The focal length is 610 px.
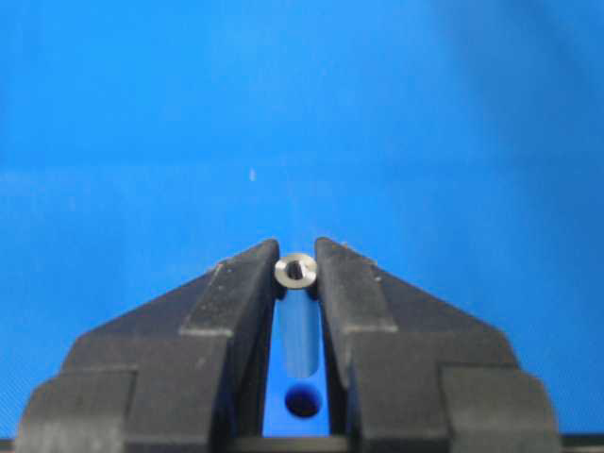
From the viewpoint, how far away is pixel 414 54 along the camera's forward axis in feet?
1.298

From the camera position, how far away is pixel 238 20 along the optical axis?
0.406 metres

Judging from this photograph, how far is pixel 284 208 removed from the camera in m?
0.319

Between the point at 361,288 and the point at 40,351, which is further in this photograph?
the point at 40,351

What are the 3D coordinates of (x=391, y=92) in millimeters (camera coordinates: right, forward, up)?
(57, 374, 87)

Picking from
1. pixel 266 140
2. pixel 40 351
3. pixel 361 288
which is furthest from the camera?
pixel 266 140

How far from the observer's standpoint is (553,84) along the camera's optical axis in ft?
1.268

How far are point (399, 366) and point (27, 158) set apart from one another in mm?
303

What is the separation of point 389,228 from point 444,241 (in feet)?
0.095

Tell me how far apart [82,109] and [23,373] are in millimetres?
159

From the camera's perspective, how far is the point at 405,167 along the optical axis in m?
0.340

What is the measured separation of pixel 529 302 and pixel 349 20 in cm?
22.5

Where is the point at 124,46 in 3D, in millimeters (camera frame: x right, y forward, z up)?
(-109, 385, 118)

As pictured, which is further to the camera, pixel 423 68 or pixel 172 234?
pixel 423 68

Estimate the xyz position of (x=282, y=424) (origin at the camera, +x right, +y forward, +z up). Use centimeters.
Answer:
(-0.5, 21.0, -6.5)

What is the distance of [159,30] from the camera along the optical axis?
39.5 centimetres

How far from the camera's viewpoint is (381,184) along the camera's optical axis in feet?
1.090

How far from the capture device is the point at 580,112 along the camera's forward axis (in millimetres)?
373

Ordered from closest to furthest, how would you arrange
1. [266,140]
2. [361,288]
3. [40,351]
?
[361,288]
[40,351]
[266,140]

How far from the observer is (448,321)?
0.090 m

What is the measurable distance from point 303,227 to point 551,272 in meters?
0.126

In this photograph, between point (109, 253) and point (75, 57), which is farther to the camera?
point (75, 57)

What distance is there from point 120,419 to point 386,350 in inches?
1.34
